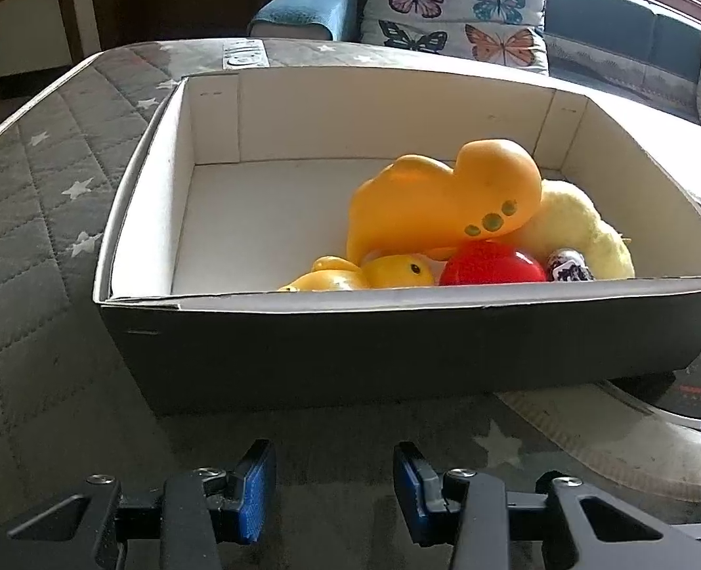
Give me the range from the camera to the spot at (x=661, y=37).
54.7 in, roughly.
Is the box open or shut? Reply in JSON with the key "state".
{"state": "open"}
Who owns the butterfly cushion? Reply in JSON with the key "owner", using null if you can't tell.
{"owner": null}
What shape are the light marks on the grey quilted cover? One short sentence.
They are star-shaped.
